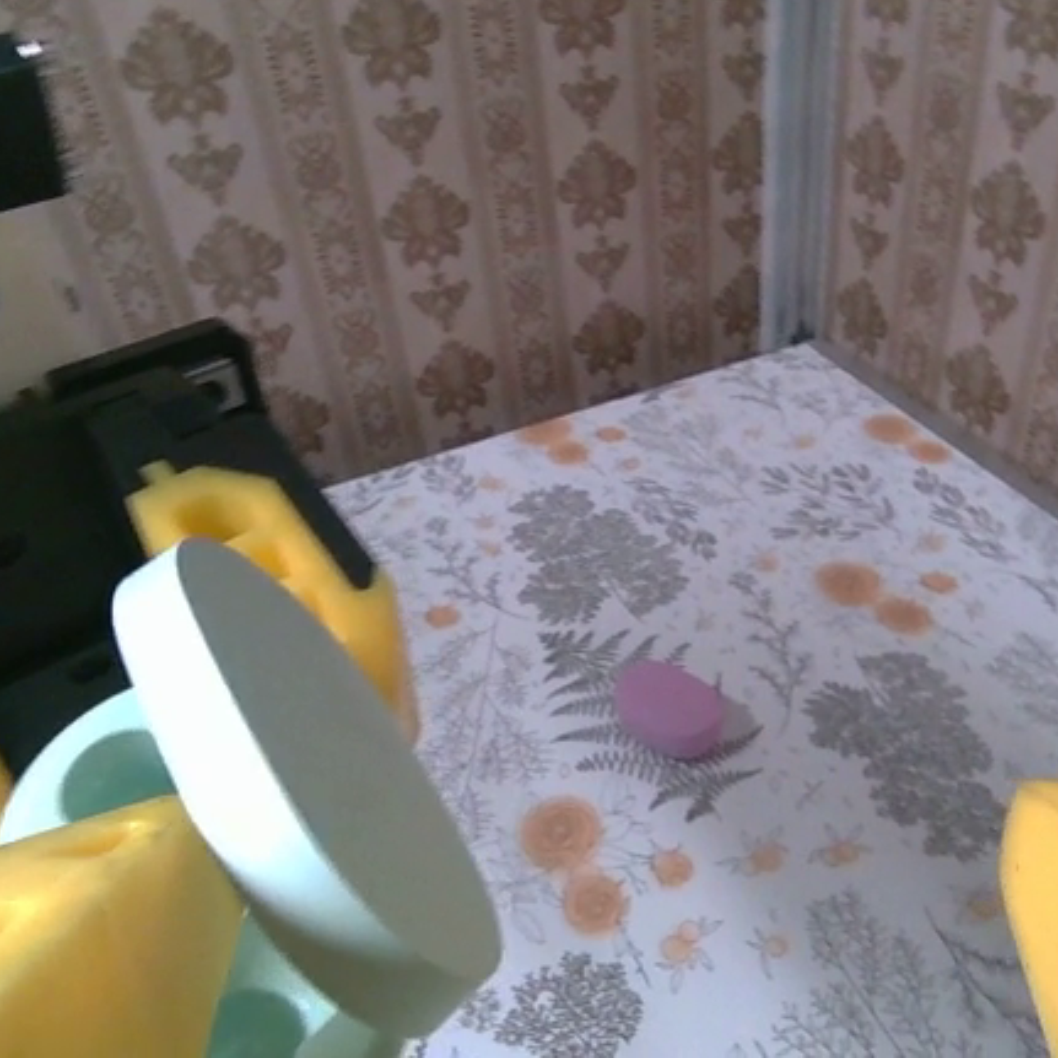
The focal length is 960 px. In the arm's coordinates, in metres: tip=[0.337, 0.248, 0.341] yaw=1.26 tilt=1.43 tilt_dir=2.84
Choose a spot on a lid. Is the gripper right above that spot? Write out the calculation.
Lid: pixel (298, 789)
Spot straight below the gripper: below the image
Error right in the image: about -0.029 m
Error up in the image: about -0.002 m
Image right, in the arm's axes = (cos(yaw), sin(yaw)) = (cos(1.26), sin(1.26)) = (0.306, 0.952)
Image up, in the arm's axes = (-sin(yaw), cos(yaw)) = (-0.952, 0.306)
Move = error right * image right + error up * image up = -0.029 * (0.306, 0.952) + (-0.002) * (-0.952, 0.306) = (-0.007, -0.028) m
Target = tip + move = (0.337, 0.248) + (-0.007, -0.028) = (0.330, 0.220) m
Length of the move = sqrt((-0.007)^2 + (-0.028)^2) = 0.029 m
Lined up (within 0.02 m)? 0.029 >= 0.02, so no
